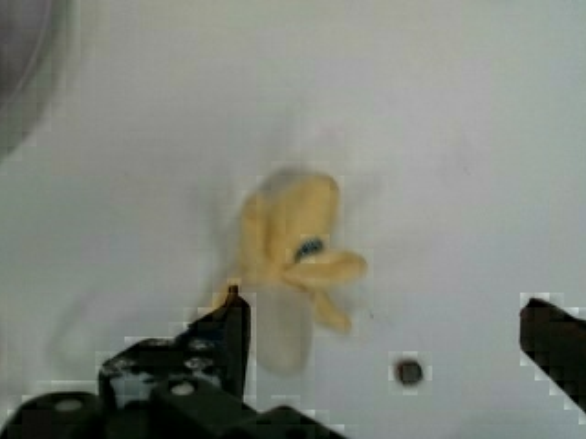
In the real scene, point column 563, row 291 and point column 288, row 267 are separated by 155 millimeters, point to point.
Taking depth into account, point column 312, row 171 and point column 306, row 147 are 15 millimeters apart.
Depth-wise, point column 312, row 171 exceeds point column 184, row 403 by 247 millimeters.
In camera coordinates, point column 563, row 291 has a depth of 326 millimeters.
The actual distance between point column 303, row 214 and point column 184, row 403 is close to 236 millimeters.
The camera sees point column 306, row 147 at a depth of 346 millimeters.
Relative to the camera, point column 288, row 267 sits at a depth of 327 millimeters.
